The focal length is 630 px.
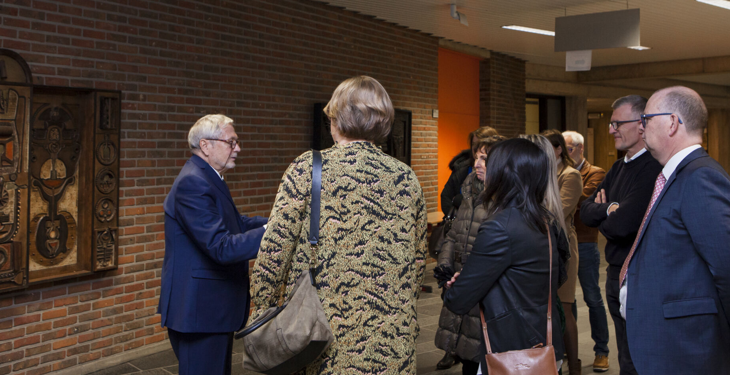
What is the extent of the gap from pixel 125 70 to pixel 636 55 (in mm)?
9925

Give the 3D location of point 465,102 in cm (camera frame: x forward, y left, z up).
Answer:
(1076, -171, 144)

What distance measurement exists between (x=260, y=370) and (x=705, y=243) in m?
1.51

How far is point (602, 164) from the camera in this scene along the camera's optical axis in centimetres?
1938

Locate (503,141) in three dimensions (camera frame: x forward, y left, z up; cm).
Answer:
(264, -58, 19)

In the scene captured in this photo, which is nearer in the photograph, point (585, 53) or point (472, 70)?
point (585, 53)

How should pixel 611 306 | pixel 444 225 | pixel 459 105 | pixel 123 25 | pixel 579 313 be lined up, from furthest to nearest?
1. pixel 459 105
2. pixel 579 313
3. pixel 123 25
4. pixel 444 225
5. pixel 611 306

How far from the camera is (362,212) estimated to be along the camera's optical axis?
2.06 metres

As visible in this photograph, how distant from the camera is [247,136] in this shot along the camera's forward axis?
6.27 metres

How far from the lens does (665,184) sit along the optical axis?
230 cm

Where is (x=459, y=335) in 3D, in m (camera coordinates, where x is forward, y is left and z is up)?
(3.27, -0.49, -0.76)

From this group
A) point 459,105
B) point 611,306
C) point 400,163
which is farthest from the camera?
point 459,105

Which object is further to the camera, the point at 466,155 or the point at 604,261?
the point at 604,261

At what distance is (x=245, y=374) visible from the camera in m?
4.85

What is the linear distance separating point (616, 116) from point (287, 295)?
7.44 feet

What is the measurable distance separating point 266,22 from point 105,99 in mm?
2084

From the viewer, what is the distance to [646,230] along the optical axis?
2300mm

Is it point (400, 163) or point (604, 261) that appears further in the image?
point (604, 261)

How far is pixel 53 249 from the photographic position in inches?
186

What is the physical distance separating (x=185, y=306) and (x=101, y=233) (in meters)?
2.38

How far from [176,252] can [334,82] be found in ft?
15.5

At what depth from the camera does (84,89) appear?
4746mm

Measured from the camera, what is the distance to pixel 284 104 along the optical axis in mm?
6699
